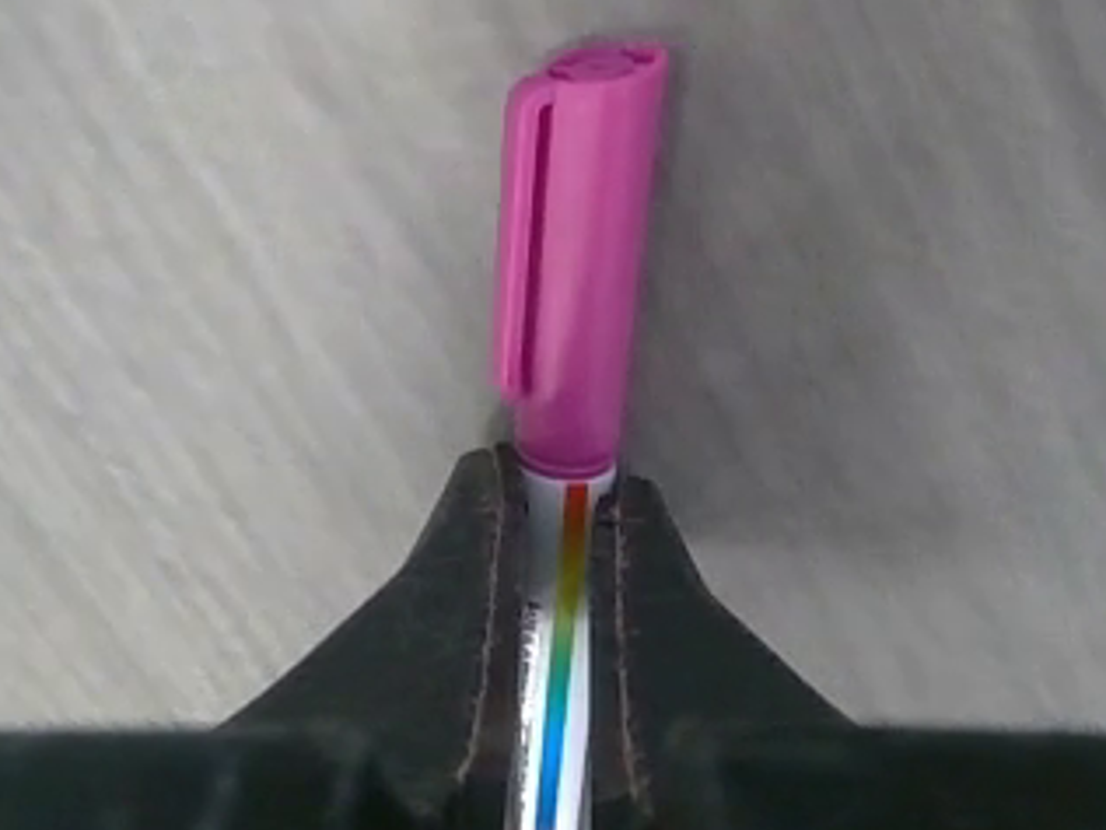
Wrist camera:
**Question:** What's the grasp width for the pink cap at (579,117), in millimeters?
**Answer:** Approx. 13 millimeters.

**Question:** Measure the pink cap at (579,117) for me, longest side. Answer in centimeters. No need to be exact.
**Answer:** Approx. 4 centimeters.

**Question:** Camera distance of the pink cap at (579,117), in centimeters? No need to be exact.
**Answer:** Approx. 13 centimeters.

